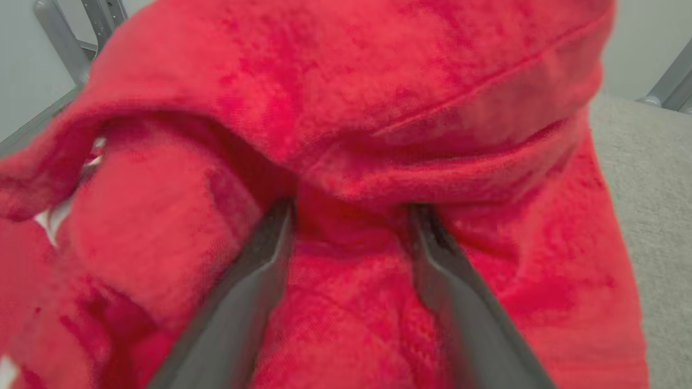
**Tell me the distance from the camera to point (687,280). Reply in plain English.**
The distance between the camera and point (687,280) comes out to 14.2 cm.

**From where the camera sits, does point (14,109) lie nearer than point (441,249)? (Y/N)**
N.

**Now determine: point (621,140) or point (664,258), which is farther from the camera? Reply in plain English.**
Of point (621,140) and point (664,258), the one sitting further away is point (621,140).

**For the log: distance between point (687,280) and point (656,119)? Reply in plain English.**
Point (687,280) and point (656,119) are 14.0 cm apart.

